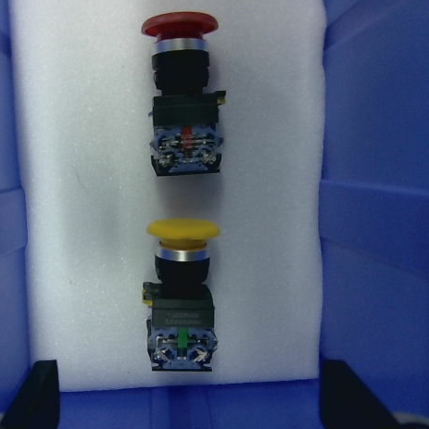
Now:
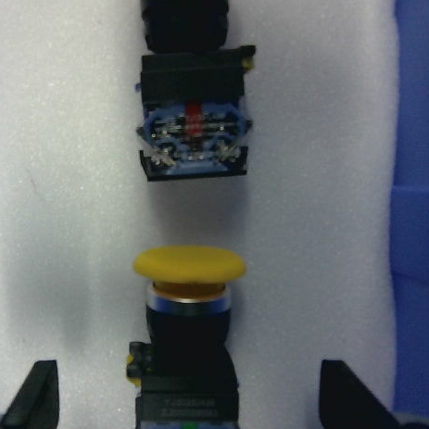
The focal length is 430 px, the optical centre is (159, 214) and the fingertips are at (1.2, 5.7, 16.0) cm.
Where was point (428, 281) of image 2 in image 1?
[343, 244]
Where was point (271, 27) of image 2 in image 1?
[239, 71]
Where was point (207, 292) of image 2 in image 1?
[193, 246]
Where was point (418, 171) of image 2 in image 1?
[337, 170]
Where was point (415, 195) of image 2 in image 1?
[335, 186]
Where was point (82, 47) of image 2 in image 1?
[111, 84]
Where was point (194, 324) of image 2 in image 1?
[185, 266]
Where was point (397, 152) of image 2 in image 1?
[323, 156]
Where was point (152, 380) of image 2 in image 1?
[159, 301]
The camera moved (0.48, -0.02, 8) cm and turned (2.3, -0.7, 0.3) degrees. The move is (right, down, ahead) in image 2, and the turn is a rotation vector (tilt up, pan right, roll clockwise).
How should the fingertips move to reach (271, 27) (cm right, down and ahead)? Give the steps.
Same point in image 1: (239, 71)
Lens distortion: small
Corrected for the turn = (239, 71) rotated by (-2.3, 0.7, -0.3) degrees = (243, 89)
Disparity in y = 89 - 27 = 62 px
Pixels from centre = 89 - 214 = -125 px
Depth = (focal length * move down - pixels from centre * move ahead) / disparity = (430 * (-0.02) - (-125) * 8) / 62 = (-8.6 - (-1000)) / 62 = 991.4 / 62 = 16.0 cm
Right of the camera = (x - centre x) * depth / focal length = (271 - 159) * 16.0 / 430 = 4.2 cm
Down from the camera = (y - centre y) * depth / focal length = (27 - 214) * 16.0 / 430 = -7.0 cm
Offset = (right, down, depth) - fingertips = (4.2, -7.0, 16.0) - (1.2, 5.7, 16.0) = (3.0, -12.7, 0.0) cm
Between the fingers? no
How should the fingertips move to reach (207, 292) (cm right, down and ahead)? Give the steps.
Same point in image 1: (193, 246)
Lens distortion: small
Corrected for the turn = (193, 246) rotated by (-2.3, 0.7, -0.3) degrees = (199, 263)
Disparity in y = 263 - 292 = -29 px
Pixels from centre = 263 - 214 = 49 px
Depth = (focal length * move down - pixels from centre * move ahead) / disparity = (430 * (-0.02) - 49 * 8) / (-29) = (-8.6 - 392) / (-29) = -400.6 / (-29) = 13.8 cm
Right of the camera = (x - centre x) * depth / focal length = (207 - 159) * 13.8 / 430 = 1.5 cm
Down from the camera = (y - centre y) * depth / focal length = (292 - 214) * 13.8 / 430 = 2.5 cm
Offset = (right, down, depth) - fingertips = (1.5, 2.5, 13.8) - (1.2, 5.7, 16.0) = (0.3, -3.2, -2.2) cm
Between the fingers? no
